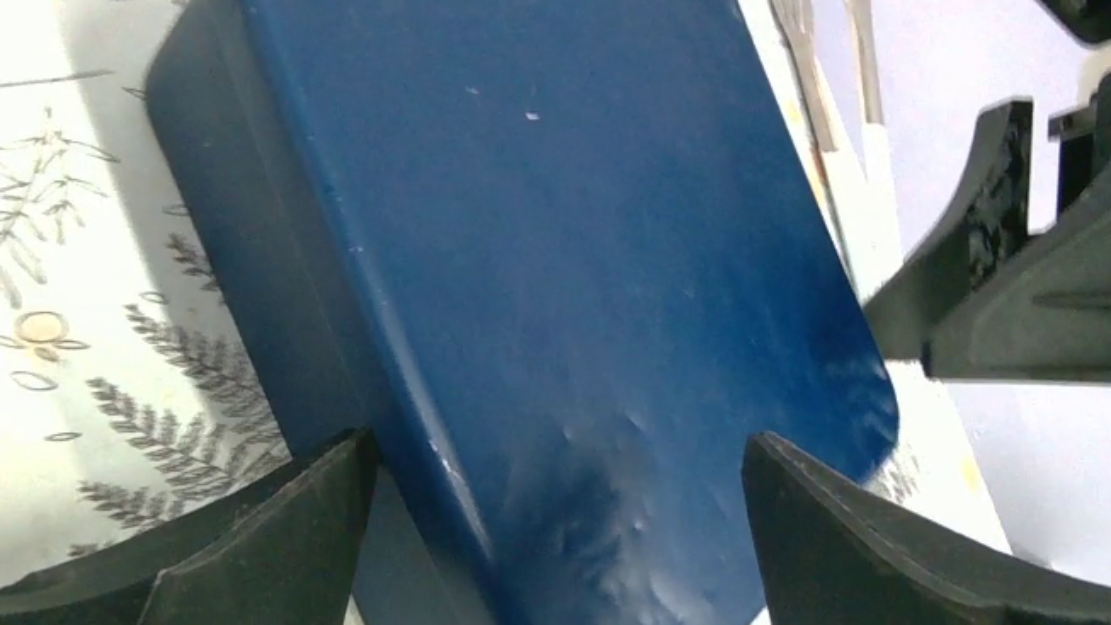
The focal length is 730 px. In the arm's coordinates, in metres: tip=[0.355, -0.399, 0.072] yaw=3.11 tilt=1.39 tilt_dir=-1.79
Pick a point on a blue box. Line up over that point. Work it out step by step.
Blue box: at (472, 131)
Spot straight below the gripper: (563, 444)
Error right in the picture ≈ -0.031 m
Error up in the picture ≈ 0.060 m
Picture right, in the arm's axes = (cos(yaw), sin(yaw)) = (cos(3.11), sin(3.11)) = (-1.000, 0.032)
Picture up, in the arm's axes = (-sin(yaw), cos(yaw)) = (-0.032, -1.000)
Move = error right * picture right + error up * picture up = -0.031 * (-1.000, 0.032) + 0.060 * (-0.032, -1.000) = (0.029, -0.061) m
Goal = tip + move = (0.355, -0.399) + (0.029, -0.061) = (0.384, -0.460) m
Distance to move = sqrt(0.029^2 + (-0.061)^2) = 0.068 m
Lined up before the move (within 0.02 m)? 0.068 >= 0.02, so no
